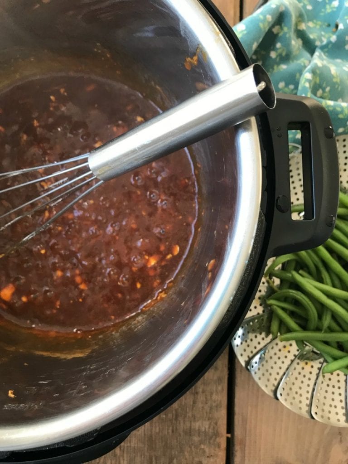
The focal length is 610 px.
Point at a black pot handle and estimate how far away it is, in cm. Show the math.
Location: (312, 174)
Edge pixels: (303, 248), (304, 98)
Size in the image = √((304 - 303)² + (248 - 98)²) = 150 px
Real size ≈ 8.2 cm
Distance = focal length × real size / size in the image = 610 × 8.2 / 150 = 33.3 cm
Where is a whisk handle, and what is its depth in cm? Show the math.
Location: (187, 122)
Edge pixels: (91, 170), (270, 82)
Size in the image = √((270 - 91)² + (170 - 82)²) = 199 px
Real size ≈ 9.3 cm
Distance = focal length × real size / size in the image = 610 × 9.3 / 199 = 28.5 cm
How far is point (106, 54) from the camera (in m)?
0.408
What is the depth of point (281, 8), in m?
0.418
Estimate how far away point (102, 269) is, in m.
0.399
